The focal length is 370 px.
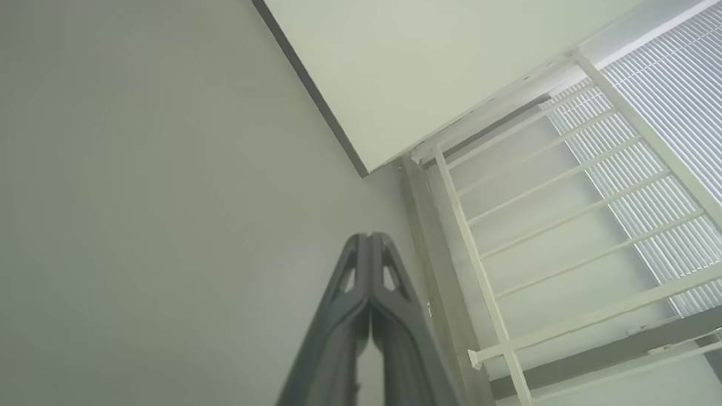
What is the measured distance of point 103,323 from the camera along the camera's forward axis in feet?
1.806

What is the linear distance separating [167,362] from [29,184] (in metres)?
0.345

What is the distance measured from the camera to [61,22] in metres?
0.726

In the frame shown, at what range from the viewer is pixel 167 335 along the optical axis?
60.9 centimetres

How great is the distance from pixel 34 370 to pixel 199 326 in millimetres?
230

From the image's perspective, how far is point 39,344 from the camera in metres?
0.480

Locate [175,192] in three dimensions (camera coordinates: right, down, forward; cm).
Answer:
(-37.6, -2.0, 75.2)

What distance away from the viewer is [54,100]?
645mm

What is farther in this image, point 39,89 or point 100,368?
point 39,89

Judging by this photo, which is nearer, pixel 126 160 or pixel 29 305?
pixel 29 305

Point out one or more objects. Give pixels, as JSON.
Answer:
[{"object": "pale railing", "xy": [574, 216]}, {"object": "white panel", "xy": [461, 16]}]

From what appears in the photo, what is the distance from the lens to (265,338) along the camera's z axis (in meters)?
0.745

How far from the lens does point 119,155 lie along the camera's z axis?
694 mm

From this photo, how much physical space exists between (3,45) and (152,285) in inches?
19.54

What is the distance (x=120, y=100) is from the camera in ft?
2.474

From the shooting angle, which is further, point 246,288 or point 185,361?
point 246,288

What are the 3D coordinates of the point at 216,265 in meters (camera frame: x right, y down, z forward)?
(-0.286, 0.124, 0.746)

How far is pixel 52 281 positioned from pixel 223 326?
0.274 metres
